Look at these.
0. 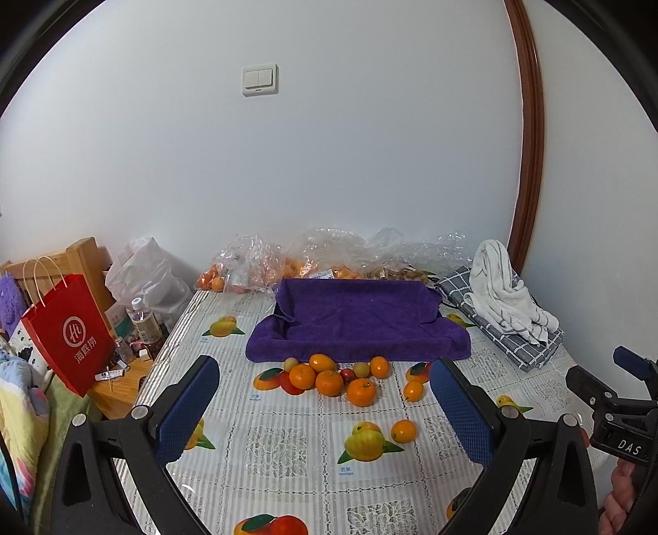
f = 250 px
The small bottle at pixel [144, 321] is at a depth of 48.1 centimetres.
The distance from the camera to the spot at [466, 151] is 55.1 centimetres.
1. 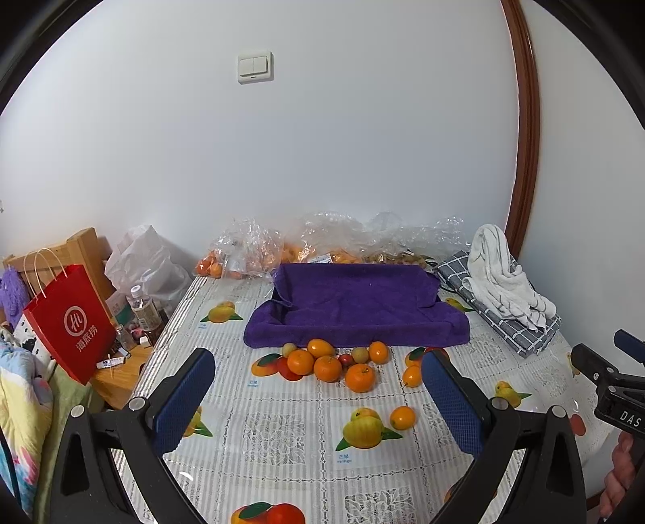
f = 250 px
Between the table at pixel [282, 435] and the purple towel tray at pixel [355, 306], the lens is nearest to the table.
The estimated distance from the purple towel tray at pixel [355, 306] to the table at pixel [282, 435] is 28.7 centimetres.
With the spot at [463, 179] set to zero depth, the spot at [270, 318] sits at -17.4 centimetres.
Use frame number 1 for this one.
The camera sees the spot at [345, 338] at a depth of 39.6 centimetres.
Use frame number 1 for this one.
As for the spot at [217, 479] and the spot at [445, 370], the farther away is the spot at [217, 479].
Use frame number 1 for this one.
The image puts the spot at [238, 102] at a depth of 47.9 centimetres.
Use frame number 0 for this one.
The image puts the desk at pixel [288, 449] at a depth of 27.3 centimetres.
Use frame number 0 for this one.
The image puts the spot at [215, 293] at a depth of 58.1 centimetres.
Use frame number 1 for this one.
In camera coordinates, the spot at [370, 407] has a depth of 30.6 centimetres.
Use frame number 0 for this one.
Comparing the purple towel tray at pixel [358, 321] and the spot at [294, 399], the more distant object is the purple towel tray at pixel [358, 321].
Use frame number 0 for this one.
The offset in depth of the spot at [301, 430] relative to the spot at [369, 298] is -27.0 centimetres.
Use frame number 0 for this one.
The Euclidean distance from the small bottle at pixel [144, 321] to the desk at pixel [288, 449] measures 45.0 centimetres.
